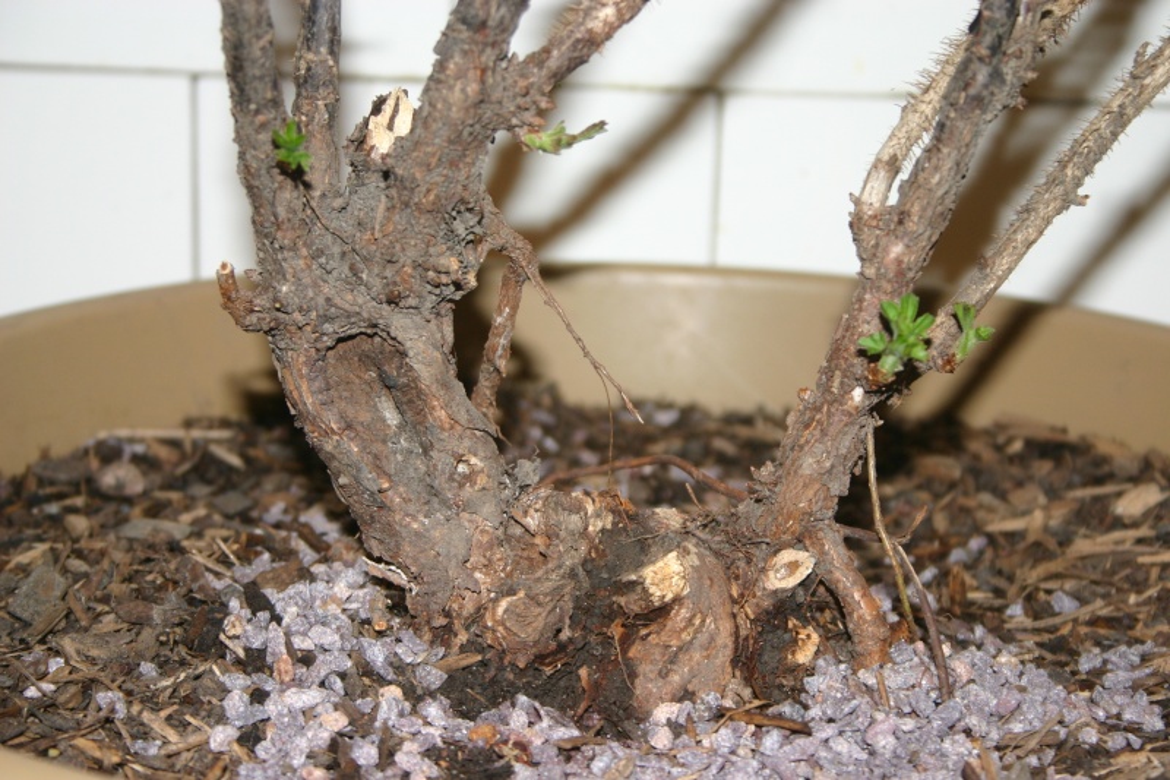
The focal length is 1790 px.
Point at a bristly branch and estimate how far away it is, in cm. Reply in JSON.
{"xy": [908, 130], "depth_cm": 40.8}
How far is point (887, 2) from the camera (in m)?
0.640
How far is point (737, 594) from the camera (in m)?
0.435
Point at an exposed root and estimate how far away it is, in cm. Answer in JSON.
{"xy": [680, 628], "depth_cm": 42.1}
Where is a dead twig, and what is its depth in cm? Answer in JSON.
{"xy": [550, 300], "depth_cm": 42.9}
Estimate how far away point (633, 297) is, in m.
0.613
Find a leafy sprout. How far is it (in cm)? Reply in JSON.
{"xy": [898, 337], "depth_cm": 38.5}
